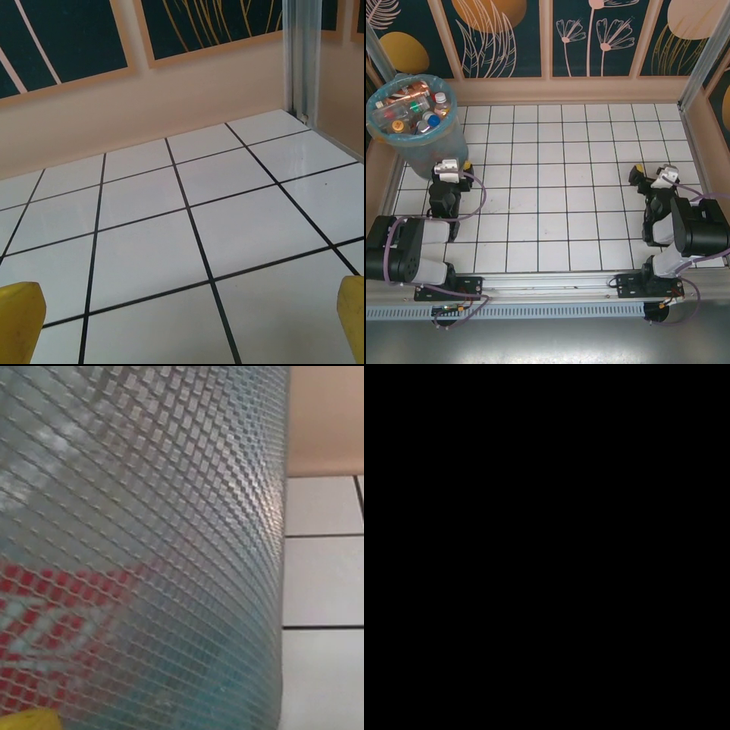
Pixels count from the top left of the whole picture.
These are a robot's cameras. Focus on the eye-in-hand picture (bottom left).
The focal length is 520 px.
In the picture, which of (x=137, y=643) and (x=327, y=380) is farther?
(x=327, y=380)

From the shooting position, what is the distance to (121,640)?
12.9 cm

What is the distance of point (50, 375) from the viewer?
9.5cm

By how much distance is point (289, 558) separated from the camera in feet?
1.193

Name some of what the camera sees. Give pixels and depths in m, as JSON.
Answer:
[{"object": "red bottle label", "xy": [18, 624], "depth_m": 0.113}]

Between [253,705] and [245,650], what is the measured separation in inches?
1.19

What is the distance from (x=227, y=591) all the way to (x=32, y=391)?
0.257 feet

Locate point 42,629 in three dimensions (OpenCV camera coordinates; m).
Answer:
(-0.030, 0.018, 0.116)

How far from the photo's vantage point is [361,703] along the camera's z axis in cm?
25.2

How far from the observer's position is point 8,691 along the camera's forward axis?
0.390 feet

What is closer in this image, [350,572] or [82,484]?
[82,484]

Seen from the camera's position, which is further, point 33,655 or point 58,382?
point 33,655

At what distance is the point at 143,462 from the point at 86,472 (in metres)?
0.013

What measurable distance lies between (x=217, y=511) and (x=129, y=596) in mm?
31

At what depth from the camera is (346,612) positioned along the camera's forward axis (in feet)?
1.013

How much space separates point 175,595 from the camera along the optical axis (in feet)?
0.442

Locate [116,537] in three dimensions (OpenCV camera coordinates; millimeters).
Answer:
(-14, -2, 117)

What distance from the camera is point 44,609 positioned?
114 mm
